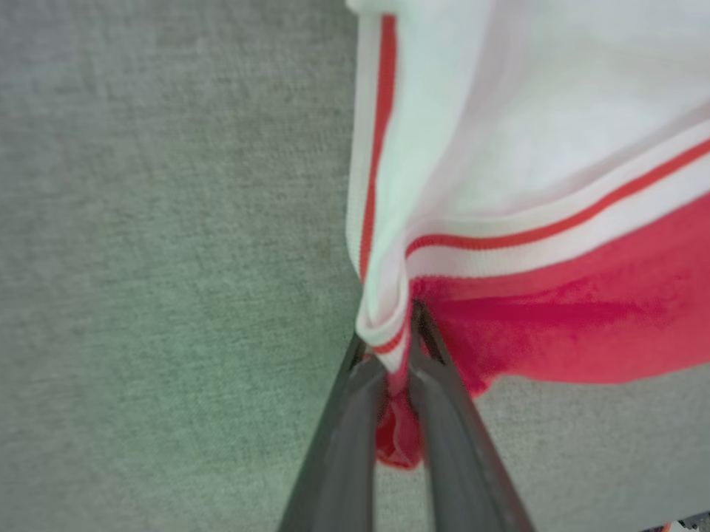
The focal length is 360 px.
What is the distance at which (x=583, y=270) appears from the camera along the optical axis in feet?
0.287

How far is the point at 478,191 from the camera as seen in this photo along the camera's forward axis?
0.082m

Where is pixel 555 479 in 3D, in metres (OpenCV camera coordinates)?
(0.075, 0.081, 0.124)

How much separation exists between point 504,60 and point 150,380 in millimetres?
111

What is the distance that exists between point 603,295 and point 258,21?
104 mm

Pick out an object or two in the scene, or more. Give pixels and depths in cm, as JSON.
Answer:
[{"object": "garment", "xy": [630, 259], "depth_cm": 8.7}]

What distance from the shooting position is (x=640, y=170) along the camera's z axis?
3.17 inches

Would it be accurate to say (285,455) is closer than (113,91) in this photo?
No

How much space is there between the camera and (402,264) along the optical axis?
8.2cm

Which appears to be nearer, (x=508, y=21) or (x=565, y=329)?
(x=508, y=21)

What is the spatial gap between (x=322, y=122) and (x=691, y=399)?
15.2cm

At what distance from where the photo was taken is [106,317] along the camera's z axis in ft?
0.294

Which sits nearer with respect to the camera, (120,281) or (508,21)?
(508,21)

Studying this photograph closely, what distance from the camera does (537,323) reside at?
0.303 feet

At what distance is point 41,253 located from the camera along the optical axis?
84mm

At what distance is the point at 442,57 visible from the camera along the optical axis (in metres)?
0.068

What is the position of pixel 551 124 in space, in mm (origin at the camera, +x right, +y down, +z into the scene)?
(44, -32, 77)

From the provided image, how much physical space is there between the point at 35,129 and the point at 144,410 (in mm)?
69
